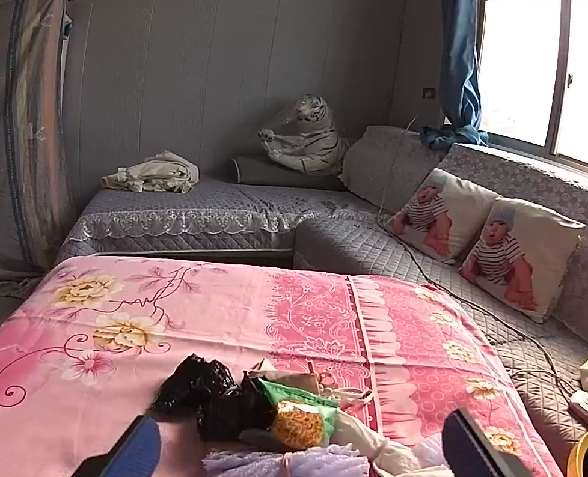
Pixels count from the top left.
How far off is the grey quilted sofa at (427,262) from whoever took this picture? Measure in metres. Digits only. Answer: 1.27
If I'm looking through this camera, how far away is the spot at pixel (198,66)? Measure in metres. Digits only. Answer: 2.14
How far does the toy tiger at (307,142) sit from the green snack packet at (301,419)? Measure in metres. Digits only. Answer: 2.18
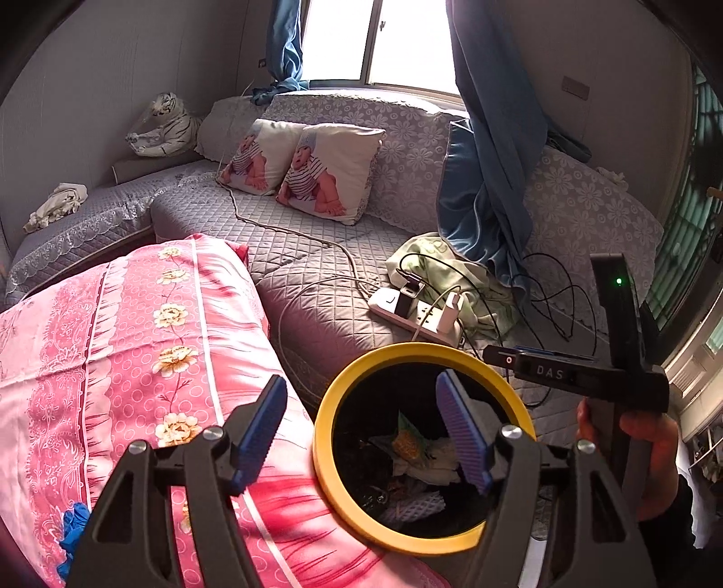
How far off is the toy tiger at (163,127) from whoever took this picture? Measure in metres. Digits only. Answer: 1.29
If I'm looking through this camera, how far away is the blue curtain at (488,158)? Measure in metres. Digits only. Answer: 0.66
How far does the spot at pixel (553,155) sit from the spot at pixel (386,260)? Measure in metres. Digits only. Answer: 0.69
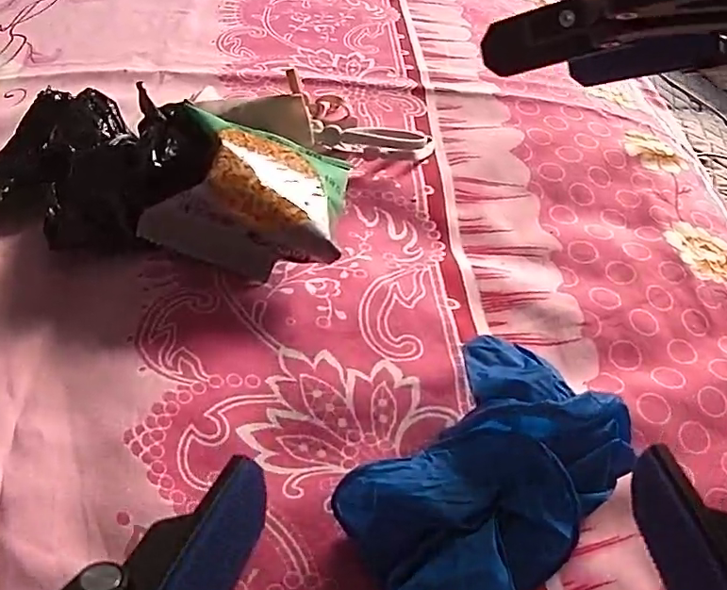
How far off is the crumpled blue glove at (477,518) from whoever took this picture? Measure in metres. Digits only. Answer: 0.15
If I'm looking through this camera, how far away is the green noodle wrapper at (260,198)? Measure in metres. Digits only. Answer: 0.20
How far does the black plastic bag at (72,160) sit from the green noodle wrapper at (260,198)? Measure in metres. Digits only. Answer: 0.09
